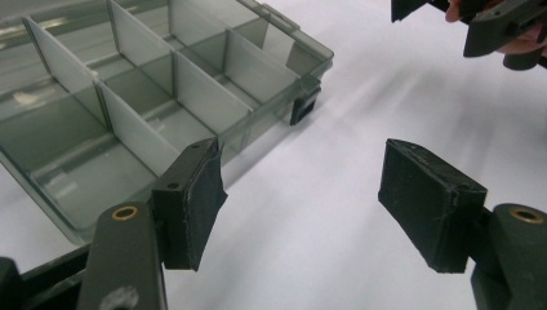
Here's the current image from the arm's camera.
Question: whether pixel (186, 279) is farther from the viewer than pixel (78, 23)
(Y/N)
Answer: N

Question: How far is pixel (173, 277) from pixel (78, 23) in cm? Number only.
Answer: 16.9

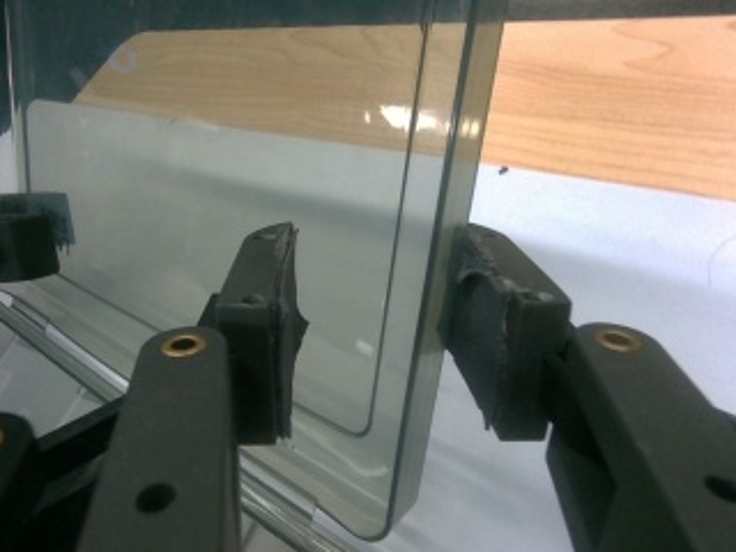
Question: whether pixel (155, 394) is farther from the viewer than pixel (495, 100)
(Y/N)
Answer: N

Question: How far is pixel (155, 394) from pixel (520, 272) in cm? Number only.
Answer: 5.9

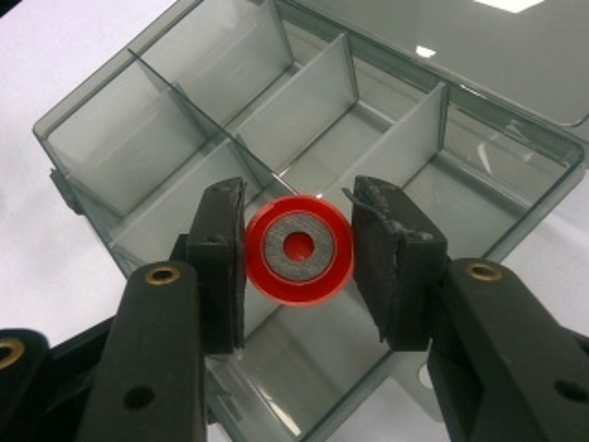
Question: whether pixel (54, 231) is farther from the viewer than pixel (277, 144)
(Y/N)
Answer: Y

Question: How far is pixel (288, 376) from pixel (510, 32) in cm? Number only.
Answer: 18.6

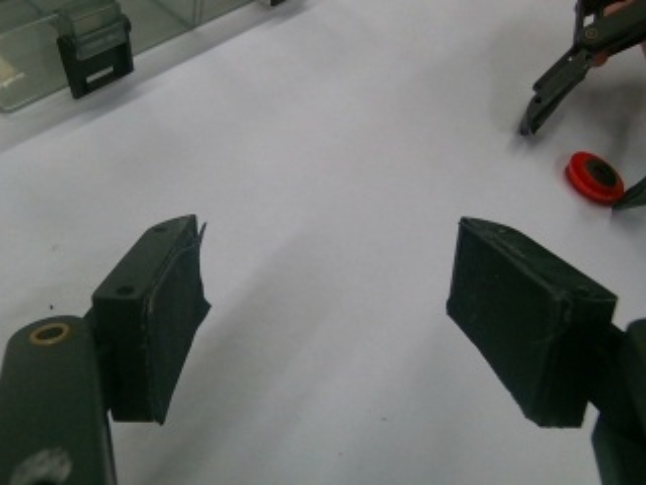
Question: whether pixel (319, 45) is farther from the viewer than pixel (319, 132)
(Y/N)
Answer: Y

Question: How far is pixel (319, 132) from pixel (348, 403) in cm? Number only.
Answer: 11.4

